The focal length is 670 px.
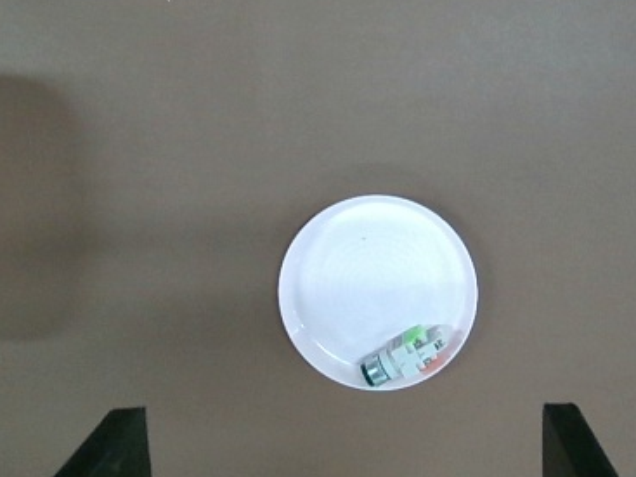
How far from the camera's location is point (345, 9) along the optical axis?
0.602 m

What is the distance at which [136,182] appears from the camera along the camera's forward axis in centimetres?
65.8

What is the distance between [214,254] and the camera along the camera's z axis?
659mm

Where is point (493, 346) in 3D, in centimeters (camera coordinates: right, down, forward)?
(16.7, 10.2, 63.7)

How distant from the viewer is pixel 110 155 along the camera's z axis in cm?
65.7

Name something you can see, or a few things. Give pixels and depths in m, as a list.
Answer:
- pale pink plate [352, 269]: 0.640 m

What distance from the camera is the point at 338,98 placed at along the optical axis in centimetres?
61.7

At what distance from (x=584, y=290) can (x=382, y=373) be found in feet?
0.673

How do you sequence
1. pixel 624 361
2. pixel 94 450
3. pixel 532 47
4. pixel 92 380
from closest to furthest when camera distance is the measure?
pixel 94 450
pixel 532 47
pixel 624 361
pixel 92 380

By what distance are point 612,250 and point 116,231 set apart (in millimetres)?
471

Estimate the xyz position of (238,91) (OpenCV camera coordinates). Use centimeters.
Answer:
(-7.4, -13.8, 62.9)

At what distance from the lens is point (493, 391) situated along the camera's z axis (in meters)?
0.644

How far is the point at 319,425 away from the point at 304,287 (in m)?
0.139

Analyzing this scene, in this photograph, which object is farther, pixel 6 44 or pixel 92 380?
pixel 92 380

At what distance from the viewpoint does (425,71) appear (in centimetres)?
60.2

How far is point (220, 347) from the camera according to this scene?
67.4cm

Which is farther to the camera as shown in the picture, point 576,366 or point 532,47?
point 576,366

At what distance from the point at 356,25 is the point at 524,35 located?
6.09 inches
